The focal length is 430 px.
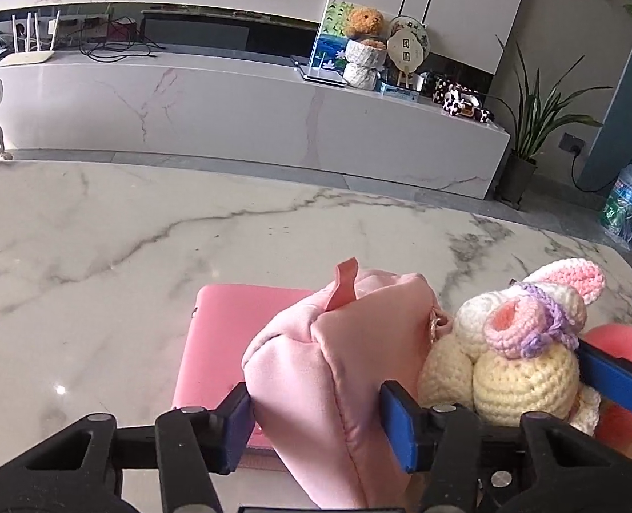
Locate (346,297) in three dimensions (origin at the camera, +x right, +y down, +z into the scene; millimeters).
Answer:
(10, 13, 141)

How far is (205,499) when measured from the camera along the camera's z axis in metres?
0.062

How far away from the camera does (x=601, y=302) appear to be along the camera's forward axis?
372mm

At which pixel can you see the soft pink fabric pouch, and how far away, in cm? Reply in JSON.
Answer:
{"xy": [319, 365], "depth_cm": 11.9}

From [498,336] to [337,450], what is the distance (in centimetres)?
7.5

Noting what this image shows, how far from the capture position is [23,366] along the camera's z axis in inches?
6.99

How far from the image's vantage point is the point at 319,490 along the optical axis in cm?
12.6

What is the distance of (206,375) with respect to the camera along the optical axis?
0.184 m

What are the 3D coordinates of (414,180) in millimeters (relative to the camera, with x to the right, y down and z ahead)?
(362, -286, 1544)

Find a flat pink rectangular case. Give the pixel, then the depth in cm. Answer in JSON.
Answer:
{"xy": [219, 349], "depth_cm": 19.7}

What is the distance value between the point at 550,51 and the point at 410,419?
2.028 m

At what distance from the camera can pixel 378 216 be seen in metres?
0.389

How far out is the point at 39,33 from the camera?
3.687 ft

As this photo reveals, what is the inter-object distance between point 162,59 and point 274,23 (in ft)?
1.396

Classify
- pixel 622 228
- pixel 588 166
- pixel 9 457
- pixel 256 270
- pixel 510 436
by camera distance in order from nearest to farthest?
1. pixel 510 436
2. pixel 9 457
3. pixel 256 270
4. pixel 622 228
5. pixel 588 166

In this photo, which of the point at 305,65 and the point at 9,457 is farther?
the point at 305,65

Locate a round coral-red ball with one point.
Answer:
(628,349)

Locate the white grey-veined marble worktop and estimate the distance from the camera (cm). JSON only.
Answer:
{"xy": [32, 263], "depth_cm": 23.8}

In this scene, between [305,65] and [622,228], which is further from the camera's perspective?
[622,228]

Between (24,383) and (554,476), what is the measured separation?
21.9cm

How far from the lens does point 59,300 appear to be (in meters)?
0.220
